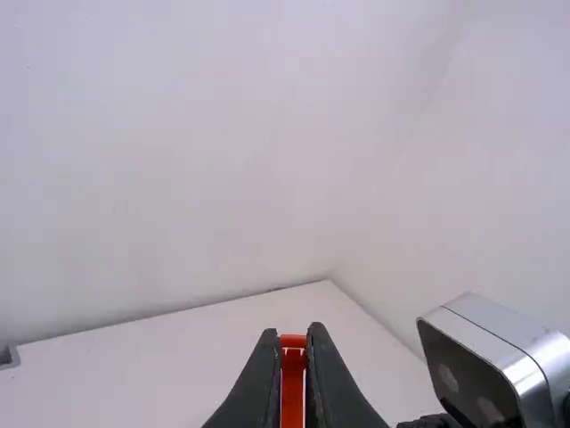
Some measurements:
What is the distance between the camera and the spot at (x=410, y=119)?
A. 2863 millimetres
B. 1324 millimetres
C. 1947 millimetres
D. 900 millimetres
D. 900 millimetres
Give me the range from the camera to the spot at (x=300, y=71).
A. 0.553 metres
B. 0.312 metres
A. 0.553 metres
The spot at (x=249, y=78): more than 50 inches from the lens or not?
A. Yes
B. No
B. No
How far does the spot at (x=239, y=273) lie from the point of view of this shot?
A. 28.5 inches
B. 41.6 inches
A. 28.5 inches
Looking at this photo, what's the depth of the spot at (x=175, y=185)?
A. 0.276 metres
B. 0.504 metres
B. 0.504 metres
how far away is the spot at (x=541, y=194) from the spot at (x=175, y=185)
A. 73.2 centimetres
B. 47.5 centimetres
A. 73.2 centimetres
